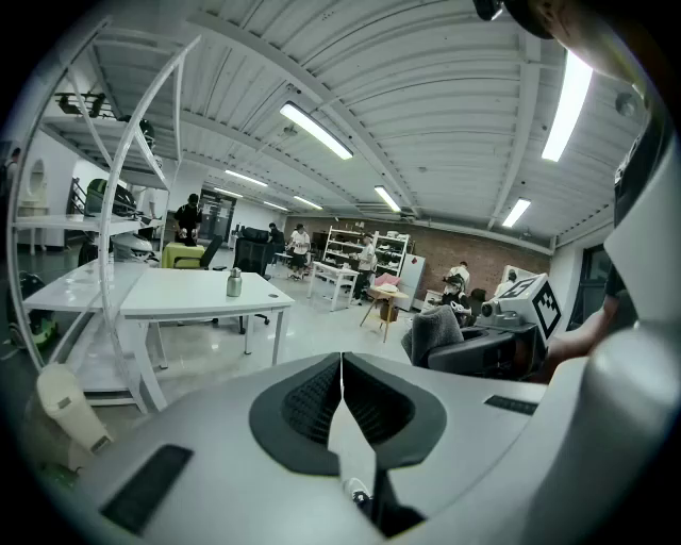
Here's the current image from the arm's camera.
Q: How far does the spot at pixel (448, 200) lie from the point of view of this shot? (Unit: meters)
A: 3.14 meters
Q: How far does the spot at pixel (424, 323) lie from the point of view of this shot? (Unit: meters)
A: 0.15 meters
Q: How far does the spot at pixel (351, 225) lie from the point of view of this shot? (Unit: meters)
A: 5.43 meters
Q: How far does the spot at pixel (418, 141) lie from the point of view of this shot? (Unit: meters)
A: 1.79 meters
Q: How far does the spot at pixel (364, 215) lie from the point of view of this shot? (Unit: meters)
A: 5.34 meters
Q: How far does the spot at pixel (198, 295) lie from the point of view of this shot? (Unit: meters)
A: 0.61 meters
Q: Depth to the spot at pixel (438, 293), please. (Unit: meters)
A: 3.68 meters
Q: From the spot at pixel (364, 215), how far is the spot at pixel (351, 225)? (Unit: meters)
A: 0.55 meters
